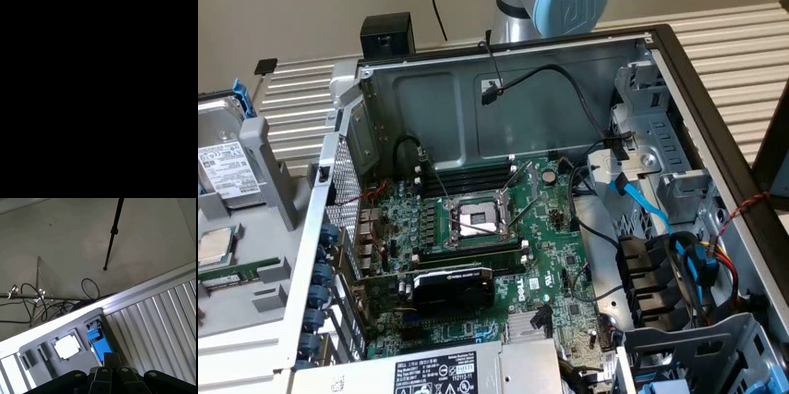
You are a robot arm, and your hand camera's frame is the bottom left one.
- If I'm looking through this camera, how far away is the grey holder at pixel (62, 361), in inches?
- 13.8 inches
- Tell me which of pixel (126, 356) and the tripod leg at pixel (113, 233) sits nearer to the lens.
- Pixel (126, 356)
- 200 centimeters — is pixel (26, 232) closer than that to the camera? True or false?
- True
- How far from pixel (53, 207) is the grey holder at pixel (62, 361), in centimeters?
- 124.3 centimeters
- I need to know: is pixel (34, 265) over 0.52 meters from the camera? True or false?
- True
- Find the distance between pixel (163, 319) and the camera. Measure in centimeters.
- 37.3 centimeters
